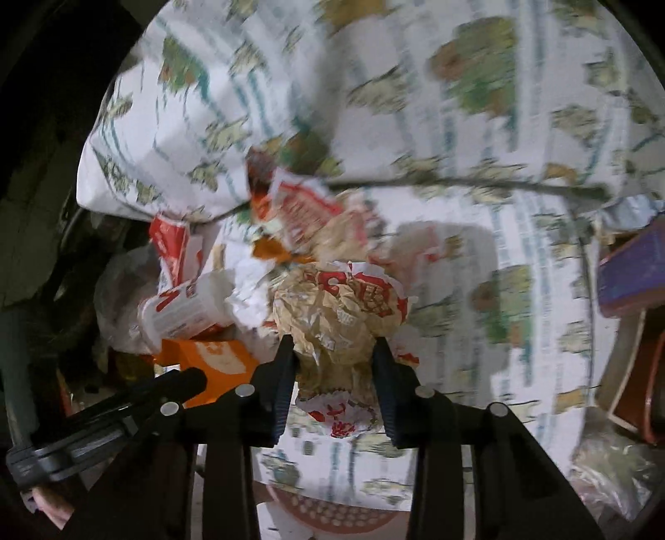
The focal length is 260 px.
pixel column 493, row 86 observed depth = 3.9 inches
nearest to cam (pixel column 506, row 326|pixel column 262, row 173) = pixel column 506, row 326
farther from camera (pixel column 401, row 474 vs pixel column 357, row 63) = pixel column 401, row 474
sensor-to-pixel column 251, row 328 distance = 10.4 inches
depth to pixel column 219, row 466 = 1.8 inches
